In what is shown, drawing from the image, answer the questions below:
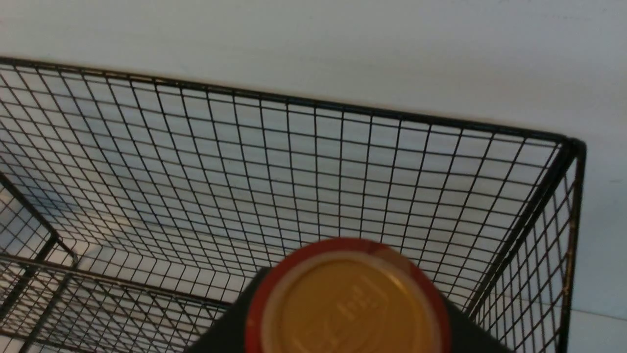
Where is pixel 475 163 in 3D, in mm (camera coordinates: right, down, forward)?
(92, -12, 267)

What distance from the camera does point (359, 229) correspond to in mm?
352

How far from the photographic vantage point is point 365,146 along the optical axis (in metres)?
0.28

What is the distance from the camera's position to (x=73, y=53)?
291 millimetres

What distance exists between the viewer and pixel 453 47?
21.6cm

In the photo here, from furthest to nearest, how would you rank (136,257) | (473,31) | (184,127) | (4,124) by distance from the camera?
(136,257) → (4,124) → (184,127) → (473,31)

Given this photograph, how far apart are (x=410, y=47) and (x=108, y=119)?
0.23 m

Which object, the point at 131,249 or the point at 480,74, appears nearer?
the point at 480,74

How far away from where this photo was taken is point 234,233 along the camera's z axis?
41.6 centimetres

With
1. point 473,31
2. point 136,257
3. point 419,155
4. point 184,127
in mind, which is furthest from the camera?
point 136,257

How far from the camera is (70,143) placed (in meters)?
0.37

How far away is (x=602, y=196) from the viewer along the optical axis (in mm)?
265

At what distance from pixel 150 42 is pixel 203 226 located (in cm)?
19.5

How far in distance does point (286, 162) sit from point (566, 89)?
0.573 feet

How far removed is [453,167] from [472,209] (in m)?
0.04

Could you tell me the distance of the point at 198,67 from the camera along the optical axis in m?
0.27

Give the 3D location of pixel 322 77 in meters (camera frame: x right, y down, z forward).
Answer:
(0.000, -0.061, 0.250)

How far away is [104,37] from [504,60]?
0.23m

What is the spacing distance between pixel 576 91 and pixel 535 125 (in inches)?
1.06

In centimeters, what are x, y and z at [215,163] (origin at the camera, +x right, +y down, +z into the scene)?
(-8.1, -1.6, 33.3)

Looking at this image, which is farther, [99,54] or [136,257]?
[136,257]

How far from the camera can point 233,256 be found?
425 mm

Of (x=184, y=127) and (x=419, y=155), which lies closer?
(x=419, y=155)
